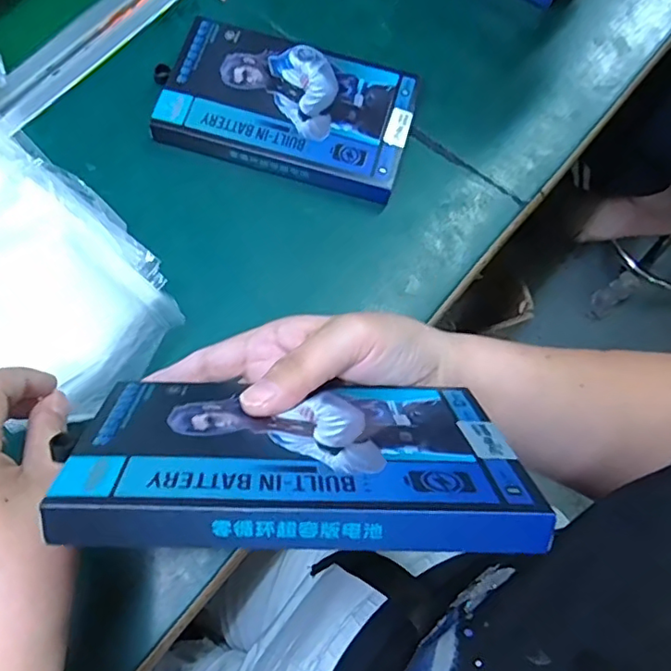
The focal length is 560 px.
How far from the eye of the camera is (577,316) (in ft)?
3.979

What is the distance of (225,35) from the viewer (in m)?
0.406

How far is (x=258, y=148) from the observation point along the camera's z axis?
1.242 ft

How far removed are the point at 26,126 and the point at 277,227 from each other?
185mm

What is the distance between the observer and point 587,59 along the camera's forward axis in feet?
1.554

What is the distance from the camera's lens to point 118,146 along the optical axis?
1.276 ft

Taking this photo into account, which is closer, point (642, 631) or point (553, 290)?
point (642, 631)

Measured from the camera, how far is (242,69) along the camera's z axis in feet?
1.306

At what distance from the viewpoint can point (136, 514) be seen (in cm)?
16.9

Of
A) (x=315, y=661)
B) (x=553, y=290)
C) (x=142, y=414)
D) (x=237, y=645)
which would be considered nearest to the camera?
(x=142, y=414)

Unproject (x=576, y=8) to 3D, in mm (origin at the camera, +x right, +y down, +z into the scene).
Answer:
(188, -256, 493)

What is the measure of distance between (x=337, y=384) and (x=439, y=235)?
6.67 inches

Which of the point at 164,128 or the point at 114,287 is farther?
the point at 164,128

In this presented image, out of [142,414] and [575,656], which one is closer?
[575,656]

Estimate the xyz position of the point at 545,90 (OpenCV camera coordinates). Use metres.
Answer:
(0.157, -0.184, 0.464)

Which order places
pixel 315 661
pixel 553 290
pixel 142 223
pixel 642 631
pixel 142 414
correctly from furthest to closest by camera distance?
pixel 553 290, pixel 142 223, pixel 315 661, pixel 142 414, pixel 642 631

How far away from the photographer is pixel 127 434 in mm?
208

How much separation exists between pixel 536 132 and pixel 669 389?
214 millimetres

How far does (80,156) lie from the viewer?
381 millimetres

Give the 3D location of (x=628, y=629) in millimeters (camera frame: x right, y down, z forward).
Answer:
(89, 91, 174)

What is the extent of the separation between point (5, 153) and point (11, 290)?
0.331ft

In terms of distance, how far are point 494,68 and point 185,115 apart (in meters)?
0.246

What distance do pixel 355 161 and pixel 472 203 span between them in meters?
0.085
